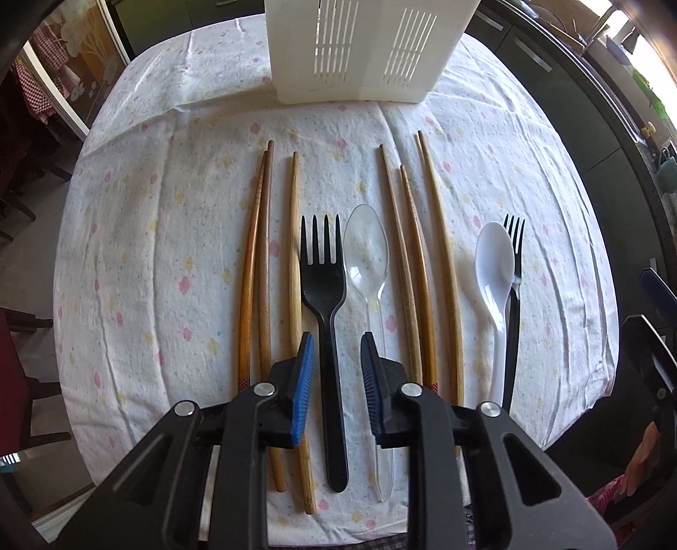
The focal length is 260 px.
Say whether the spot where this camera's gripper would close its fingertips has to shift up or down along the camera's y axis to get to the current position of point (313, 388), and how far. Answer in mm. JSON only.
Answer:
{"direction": "down", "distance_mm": 28}

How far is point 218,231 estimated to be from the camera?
0.497 feet

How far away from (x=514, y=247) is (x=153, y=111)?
345 millimetres

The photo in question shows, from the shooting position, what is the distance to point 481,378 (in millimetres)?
148

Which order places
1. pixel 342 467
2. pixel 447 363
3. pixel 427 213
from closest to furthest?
1. pixel 342 467
2. pixel 447 363
3. pixel 427 213

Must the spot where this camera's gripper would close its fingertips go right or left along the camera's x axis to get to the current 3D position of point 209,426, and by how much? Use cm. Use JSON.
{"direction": "left", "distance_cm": 3.8}

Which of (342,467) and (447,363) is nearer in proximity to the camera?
(342,467)

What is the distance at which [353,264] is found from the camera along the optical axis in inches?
6.13

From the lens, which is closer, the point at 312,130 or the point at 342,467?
the point at 342,467

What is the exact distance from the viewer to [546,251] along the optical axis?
176mm

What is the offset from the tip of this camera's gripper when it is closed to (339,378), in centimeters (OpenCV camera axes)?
(0.2, 2.2, 0.9)

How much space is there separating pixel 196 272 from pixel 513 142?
0.31 m

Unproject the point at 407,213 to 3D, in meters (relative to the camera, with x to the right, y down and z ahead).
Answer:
(0.047, -0.042, 0.166)

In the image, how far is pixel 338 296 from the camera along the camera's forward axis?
0.15 m

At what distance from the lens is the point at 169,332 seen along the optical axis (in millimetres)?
135

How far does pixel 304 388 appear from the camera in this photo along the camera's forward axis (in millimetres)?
86

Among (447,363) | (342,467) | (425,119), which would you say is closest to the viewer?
(342,467)

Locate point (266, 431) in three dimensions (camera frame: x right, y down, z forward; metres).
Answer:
(-0.020, 0.045, 0.064)

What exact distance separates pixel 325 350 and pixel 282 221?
8.2 centimetres

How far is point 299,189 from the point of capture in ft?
0.53

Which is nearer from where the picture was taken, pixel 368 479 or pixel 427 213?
pixel 368 479

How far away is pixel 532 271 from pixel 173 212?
10.90 inches

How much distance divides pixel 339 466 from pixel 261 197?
174 millimetres

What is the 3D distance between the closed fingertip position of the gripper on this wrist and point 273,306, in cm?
4.3

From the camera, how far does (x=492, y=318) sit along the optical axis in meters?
0.15

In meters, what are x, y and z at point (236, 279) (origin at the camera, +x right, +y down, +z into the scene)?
(-0.059, 0.001, 0.147)
